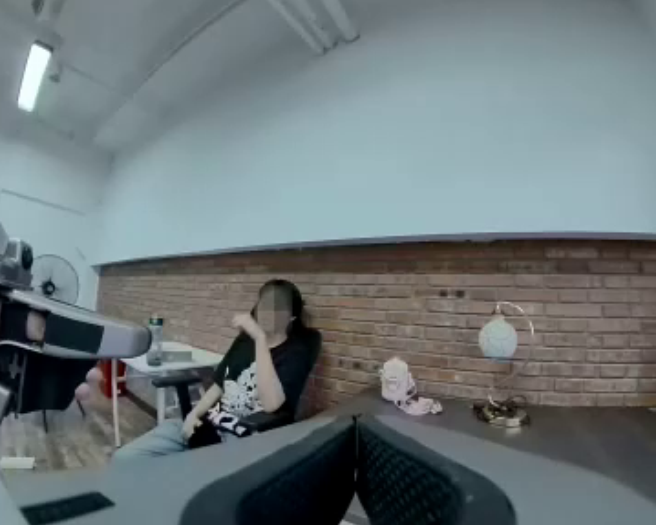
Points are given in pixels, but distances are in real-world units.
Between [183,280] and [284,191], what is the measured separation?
3.905 ft

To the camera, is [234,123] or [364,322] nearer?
[364,322]

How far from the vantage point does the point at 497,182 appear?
93.0 centimetres

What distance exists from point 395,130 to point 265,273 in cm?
104.3

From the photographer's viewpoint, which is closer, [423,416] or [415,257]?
[423,416]

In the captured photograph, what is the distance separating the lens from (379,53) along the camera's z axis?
1372 mm

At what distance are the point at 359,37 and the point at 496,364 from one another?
1.978m

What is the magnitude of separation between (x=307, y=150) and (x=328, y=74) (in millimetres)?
562

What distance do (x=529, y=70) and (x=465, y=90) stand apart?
32.3 centimetres

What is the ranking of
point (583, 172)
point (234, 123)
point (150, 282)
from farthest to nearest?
point (150, 282)
point (234, 123)
point (583, 172)

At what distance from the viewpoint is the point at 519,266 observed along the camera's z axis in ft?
3.099

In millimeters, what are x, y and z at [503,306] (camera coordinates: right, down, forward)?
(689, 170, 948)

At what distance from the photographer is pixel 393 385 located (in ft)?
3.071

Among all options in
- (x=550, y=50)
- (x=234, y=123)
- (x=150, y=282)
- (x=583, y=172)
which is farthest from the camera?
(x=150, y=282)

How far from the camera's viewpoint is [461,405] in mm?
882

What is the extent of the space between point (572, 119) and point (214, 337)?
7.416 feet

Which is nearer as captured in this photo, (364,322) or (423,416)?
(423,416)

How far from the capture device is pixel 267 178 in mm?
1573

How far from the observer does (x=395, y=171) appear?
3.827 feet

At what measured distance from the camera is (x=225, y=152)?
186.7cm

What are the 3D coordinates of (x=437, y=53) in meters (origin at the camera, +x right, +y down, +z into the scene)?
(0.536, -1.097, 1.183)

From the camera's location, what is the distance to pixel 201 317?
6.146ft

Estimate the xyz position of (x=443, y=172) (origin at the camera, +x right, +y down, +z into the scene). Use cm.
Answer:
(46.7, -37.7, 105.4)
